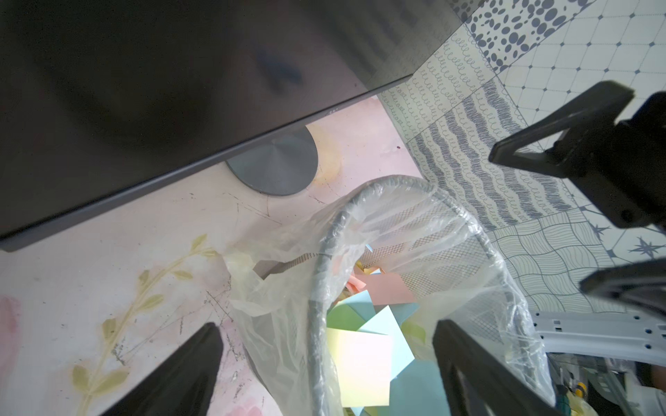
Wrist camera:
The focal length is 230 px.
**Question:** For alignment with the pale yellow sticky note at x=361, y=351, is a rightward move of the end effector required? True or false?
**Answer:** True

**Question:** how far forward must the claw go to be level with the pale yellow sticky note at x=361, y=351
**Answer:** I'd say 6.7 centimeters.

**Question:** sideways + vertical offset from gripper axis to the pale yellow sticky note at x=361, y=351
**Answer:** It's 2.9 centimeters right and 11.6 centimeters down in the gripper's frame.

